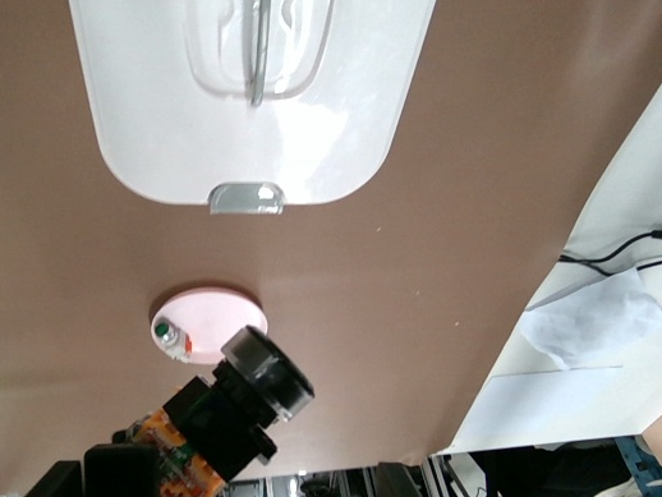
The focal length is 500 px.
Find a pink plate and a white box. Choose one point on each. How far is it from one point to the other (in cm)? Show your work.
Pink plate: pixel (221, 316), depth ~ 77.1 cm
White box: pixel (252, 132), depth ~ 38.2 cm
Gap in the image plane ~ 16.3 cm
Depth gap = 77.1 - 38.2 = 38.9 cm
Total distance = sqrt(gap in the image plane**2 + depth gap**2) = sqrt(16.3**2 + 38.9**2) = 42.2 cm
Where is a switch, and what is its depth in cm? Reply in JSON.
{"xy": [247, 199], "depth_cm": 42.6}
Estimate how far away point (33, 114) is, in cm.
50.9
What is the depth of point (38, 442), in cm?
104.7
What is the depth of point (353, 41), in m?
0.34
